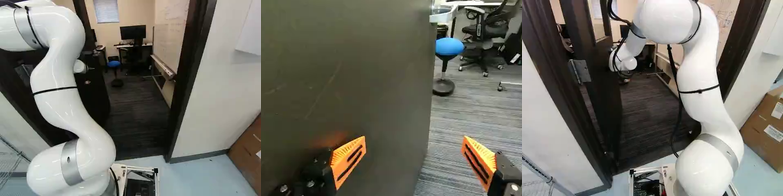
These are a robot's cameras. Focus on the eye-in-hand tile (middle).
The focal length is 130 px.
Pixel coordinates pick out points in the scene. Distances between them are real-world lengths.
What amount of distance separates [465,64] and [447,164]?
1626mm

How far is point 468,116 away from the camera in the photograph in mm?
1280

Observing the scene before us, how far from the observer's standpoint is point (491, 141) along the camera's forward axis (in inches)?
40.43

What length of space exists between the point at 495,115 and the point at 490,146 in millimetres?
407

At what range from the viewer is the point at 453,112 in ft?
4.45

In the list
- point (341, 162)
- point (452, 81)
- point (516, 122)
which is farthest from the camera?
point (452, 81)

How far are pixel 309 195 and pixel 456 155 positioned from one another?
116.2cm

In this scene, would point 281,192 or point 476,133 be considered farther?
point 476,133

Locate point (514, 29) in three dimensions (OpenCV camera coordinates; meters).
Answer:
(2.141, -1.217, 2.084)

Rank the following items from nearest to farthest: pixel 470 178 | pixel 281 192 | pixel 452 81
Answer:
pixel 281 192
pixel 470 178
pixel 452 81

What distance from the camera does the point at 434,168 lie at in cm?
95.5

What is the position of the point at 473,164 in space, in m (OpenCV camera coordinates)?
(0.093, 0.076, 0.131)

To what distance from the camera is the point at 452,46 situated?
4.092 feet

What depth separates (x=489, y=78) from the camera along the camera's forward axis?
1726mm

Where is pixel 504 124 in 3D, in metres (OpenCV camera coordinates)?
(1.126, 0.254, 1.128)

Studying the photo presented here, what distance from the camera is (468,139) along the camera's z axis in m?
0.15

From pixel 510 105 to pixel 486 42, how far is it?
3.216ft

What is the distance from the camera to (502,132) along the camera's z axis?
106.9 centimetres

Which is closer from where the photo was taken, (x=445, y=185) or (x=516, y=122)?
(x=445, y=185)

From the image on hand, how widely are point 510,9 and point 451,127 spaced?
4.849 feet

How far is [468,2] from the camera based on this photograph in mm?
1909

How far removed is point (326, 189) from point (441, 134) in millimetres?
1218

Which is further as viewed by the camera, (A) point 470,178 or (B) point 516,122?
(B) point 516,122
